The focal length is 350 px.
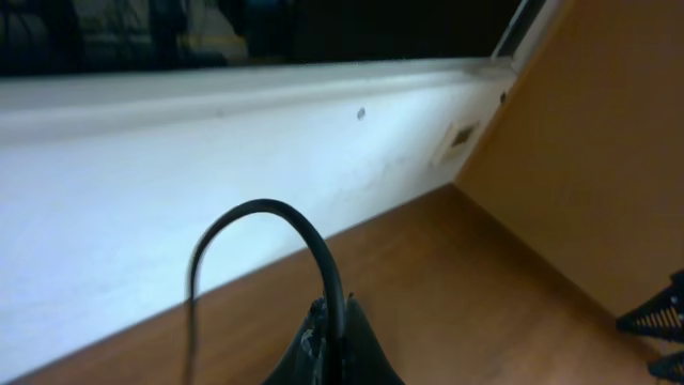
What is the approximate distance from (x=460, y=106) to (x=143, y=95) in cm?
64.6

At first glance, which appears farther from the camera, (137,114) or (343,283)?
(343,283)

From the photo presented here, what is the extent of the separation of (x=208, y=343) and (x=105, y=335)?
0.486 ft

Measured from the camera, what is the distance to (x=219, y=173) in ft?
1.474

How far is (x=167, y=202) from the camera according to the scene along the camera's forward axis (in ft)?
1.395

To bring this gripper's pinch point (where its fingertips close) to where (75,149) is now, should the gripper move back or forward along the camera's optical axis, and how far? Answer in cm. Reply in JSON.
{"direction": "forward", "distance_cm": 22.1}

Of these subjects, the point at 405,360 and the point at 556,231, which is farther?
the point at 556,231

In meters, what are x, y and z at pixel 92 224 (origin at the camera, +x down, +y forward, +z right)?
(0.034, 0.379, -0.276)

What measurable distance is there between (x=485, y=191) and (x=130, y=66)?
3.142ft

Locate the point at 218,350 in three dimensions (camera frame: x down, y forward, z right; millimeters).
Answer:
(249, 548, -197)

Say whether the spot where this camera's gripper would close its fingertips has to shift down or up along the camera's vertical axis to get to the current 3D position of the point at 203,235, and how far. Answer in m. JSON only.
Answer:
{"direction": "down", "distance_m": 0.026}

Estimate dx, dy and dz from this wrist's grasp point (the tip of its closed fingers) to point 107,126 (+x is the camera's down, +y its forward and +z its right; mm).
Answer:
(-96, 226, -218)

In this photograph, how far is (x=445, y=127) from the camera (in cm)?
80.9

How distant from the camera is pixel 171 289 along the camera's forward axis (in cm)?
54.6

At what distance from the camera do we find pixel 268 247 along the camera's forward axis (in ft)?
2.145

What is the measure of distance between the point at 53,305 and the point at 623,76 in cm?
108.3

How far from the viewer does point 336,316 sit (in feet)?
0.261

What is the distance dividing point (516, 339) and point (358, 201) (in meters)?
0.446

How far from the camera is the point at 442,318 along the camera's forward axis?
28.29 inches

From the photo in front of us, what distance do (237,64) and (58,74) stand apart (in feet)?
0.639

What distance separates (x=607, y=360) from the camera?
2.504ft

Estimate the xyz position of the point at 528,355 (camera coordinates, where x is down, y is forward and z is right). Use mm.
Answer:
(336, 711, 384)

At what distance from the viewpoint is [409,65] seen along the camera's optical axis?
634mm

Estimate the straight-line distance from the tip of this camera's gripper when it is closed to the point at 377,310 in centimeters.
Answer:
63.0

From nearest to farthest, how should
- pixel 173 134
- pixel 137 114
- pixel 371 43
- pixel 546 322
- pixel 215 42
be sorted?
pixel 137 114, pixel 173 134, pixel 215 42, pixel 371 43, pixel 546 322

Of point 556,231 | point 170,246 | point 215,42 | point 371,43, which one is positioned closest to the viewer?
point 215,42

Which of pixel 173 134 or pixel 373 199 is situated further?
pixel 373 199
